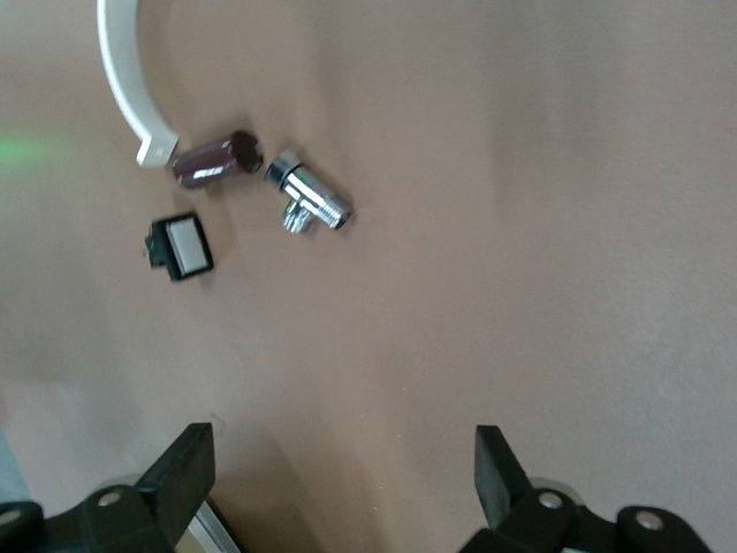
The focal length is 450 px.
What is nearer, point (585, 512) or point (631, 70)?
point (585, 512)

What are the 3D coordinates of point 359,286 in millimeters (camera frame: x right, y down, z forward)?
(-8, 3, 306)

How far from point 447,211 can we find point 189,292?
0.245 meters

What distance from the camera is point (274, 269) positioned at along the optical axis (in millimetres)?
335

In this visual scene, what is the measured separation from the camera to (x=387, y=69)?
9.86 inches

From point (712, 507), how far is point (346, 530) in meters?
0.278

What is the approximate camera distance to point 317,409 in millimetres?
364

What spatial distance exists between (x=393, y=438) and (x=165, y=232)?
0.232m

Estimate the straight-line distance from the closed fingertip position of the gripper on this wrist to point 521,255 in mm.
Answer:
148

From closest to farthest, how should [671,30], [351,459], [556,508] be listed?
1. [556,508]
2. [671,30]
3. [351,459]

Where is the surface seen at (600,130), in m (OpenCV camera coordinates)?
(0.110, -0.073, 0.214)

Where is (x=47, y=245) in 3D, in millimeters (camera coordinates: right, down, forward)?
(-343, -38, 468)

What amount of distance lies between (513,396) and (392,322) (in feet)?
0.297

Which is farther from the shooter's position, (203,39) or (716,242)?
(203,39)

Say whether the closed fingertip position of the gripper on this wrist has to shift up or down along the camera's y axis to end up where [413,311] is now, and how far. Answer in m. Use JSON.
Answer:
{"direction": "up", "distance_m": 0.043}

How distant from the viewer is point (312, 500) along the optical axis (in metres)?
0.404

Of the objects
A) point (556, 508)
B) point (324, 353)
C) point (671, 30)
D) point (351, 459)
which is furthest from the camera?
point (351, 459)

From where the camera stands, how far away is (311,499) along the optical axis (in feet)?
1.328

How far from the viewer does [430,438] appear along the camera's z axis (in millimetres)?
320

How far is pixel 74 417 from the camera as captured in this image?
56.6cm

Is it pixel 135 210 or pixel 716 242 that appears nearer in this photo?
pixel 716 242

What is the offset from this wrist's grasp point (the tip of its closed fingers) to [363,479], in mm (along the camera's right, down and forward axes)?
(3, 101, 201)

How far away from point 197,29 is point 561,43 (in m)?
0.233

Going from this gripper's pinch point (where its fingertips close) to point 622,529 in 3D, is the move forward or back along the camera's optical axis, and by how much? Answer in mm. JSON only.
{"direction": "back", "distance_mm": 68}

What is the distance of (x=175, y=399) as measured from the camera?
1.480 ft

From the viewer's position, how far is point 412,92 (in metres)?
0.248

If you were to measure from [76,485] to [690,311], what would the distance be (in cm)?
76.2
